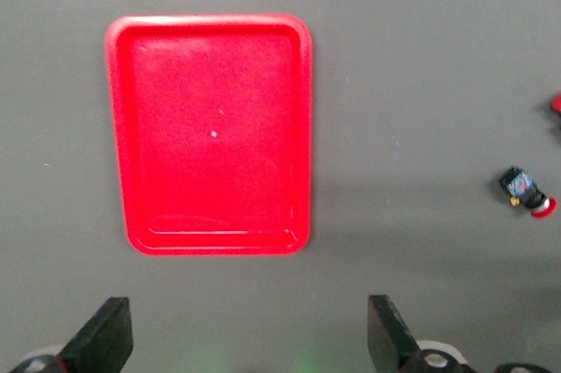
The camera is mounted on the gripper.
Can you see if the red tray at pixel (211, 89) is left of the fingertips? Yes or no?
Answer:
Yes.
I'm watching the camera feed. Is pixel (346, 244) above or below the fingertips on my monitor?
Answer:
Above.
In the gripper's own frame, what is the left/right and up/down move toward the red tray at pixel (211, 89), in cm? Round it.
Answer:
Left by 8 centimeters, up by 14 centimeters.
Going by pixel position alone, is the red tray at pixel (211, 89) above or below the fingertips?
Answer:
Above.
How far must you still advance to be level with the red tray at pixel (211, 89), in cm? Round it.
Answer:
41 centimeters.
